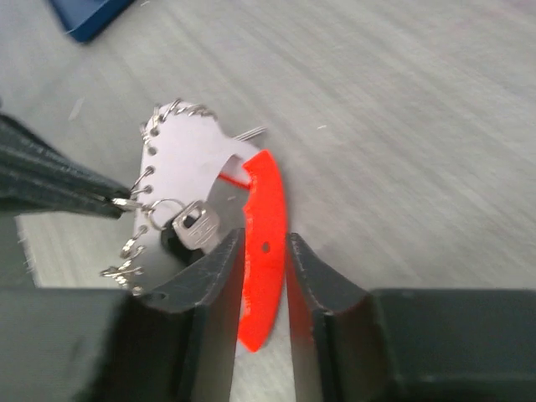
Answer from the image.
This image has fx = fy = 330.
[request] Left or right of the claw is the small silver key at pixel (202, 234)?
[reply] left
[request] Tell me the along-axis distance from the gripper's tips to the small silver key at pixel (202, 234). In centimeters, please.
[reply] approx. 1.2 cm
